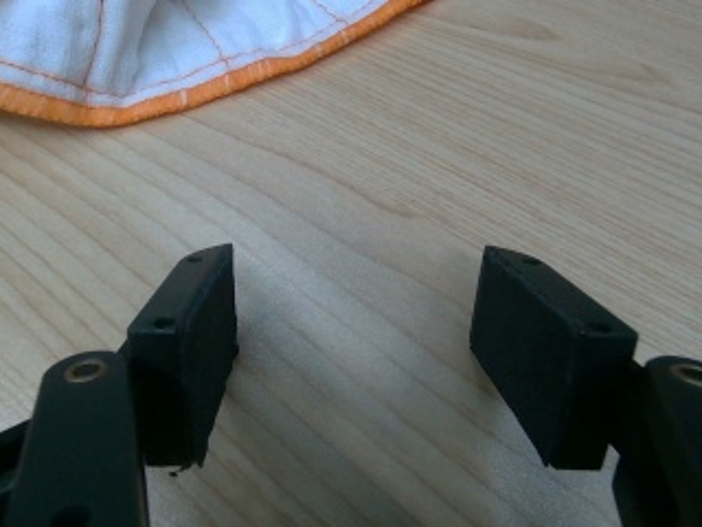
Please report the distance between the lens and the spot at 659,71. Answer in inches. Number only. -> 6.4
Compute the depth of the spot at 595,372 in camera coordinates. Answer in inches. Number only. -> 2.6
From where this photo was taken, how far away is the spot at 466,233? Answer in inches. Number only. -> 4.9
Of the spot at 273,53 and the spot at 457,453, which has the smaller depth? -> spot at 457,453
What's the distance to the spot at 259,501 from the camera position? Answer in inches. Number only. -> 3.6
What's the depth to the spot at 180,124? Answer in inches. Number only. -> 5.5
